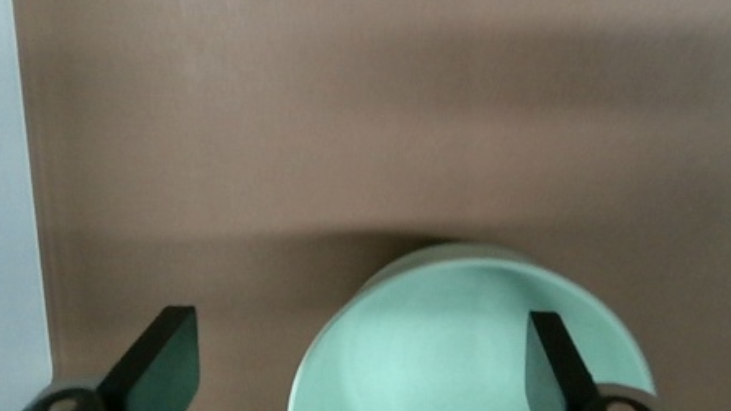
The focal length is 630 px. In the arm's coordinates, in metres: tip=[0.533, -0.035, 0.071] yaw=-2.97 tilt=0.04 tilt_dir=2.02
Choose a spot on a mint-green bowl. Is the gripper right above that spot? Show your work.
Mint-green bowl: at (408, 400)
Going straight down, the gripper lands at: (369, 281)
Offset right in the image ≈ 0.013 m
Offset up in the image ≈ -0.061 m
Image right, in the arm's axes = (cos(yaw), sin(yaw)) = (cos(-2.97), sin(-2.97)) = (-0.985, -0.171)
Image up, in the arm's axes = (-sin(yaw), cos(yaw)) = (0.171, -0.985)
Move = offset right × image right + offset up × image up = 0.013 × (-0.985, -0.171) + (-0.061) × (0.171, -0.985) = (-0.023, 0.058) m
Goal = tip + move = (0.533, -0.035) + (-0.023, 0.058) = (0.510, 0.023) m
Distance to move = √((-0.023)² + 0.058²) = 0.062 m
Lined up (within 0.02 m)? 0.062 ≥ 0.02, so no
